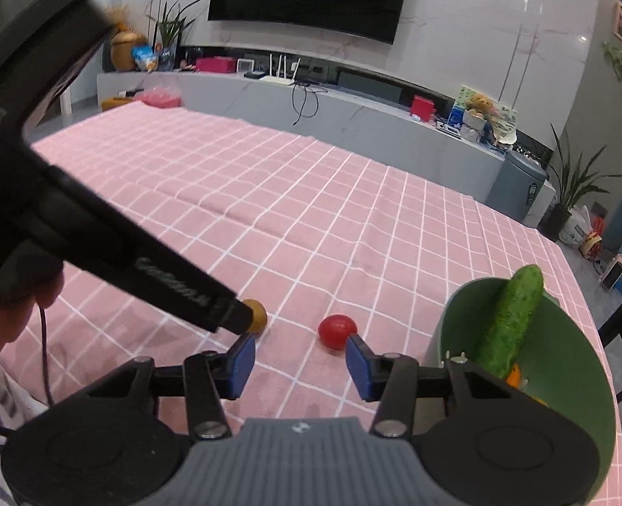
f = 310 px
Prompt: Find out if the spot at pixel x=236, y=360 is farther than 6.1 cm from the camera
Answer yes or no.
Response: yes

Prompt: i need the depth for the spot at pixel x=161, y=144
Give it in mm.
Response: I'd say 487 mm.

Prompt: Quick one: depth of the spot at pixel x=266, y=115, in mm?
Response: Around 1695 mm.

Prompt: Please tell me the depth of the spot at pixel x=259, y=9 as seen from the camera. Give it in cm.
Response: Estimated at 144.1 cm.

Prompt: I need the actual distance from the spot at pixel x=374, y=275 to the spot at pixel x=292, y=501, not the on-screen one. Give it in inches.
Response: About 11.3 in apart.

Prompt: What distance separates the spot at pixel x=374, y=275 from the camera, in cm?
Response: Roughly 31.4 cm.

